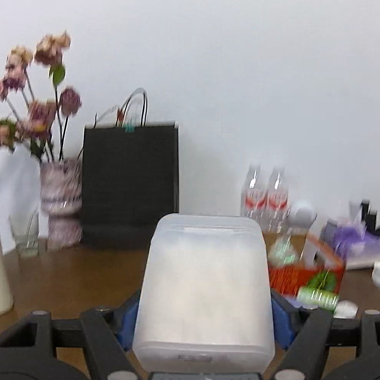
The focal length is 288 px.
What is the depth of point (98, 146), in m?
0.657
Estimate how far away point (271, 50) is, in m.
0.689
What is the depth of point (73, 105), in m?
0.576
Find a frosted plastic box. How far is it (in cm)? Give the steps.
Pixel: (206, 293)
Edges: (140, 292), (270, 296)
Apparent size = √((270 - 140)² + (296 - 292)²) = 130 px
Physical size ≈ 5.9 cm
Depth = focal length × physical size / apparent size = 288 × 5.9 / 130 = 13.1 cm
